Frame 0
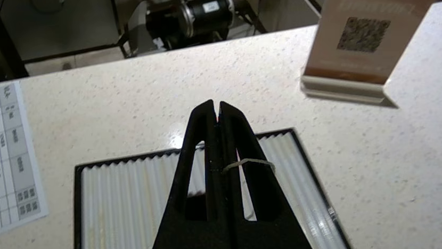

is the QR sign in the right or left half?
right
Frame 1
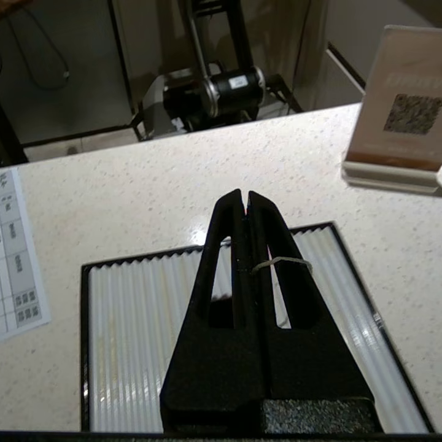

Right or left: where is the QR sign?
right
